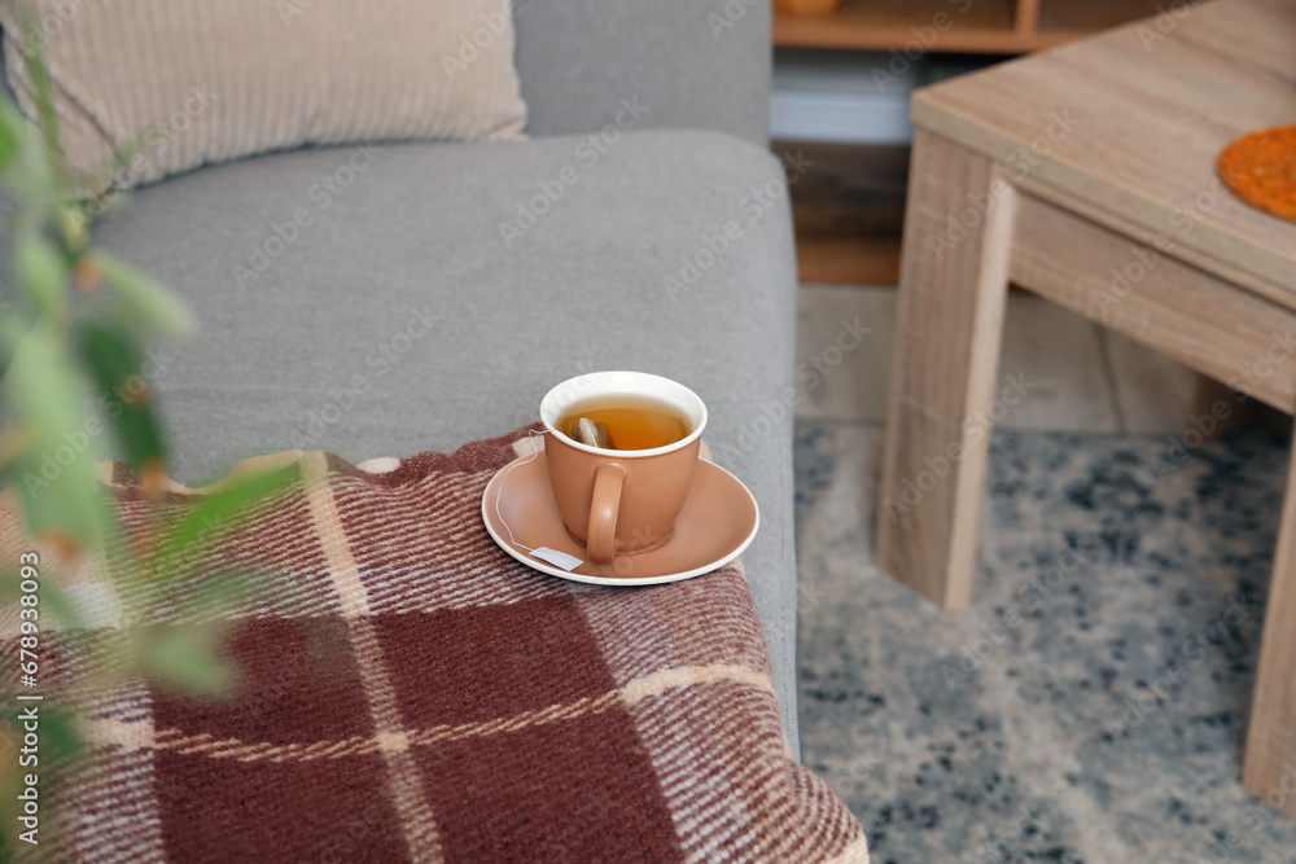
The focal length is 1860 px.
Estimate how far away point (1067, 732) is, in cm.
149.8
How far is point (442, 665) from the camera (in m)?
0.888
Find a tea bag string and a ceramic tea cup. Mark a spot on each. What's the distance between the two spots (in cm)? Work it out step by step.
Tea bag string: pixel (506, 479), depth ≈ 98.7 cm
Ceramic tea cup: pixel (620, 476), depth ≈ 90.4 cm
Gap across the image ≈ 6.2 cm
Depth gap = 98.7 - 90.4 = 8.3 cm
Straight-line distance = √(gap across the image² + depth gap²) = √(6.2² + 8.3²) = 10.4 cm
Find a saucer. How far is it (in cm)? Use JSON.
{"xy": [671, 561], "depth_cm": 94.5}
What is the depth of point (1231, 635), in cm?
159.8
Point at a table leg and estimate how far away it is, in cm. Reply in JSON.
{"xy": [945, 368], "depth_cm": 153.6}
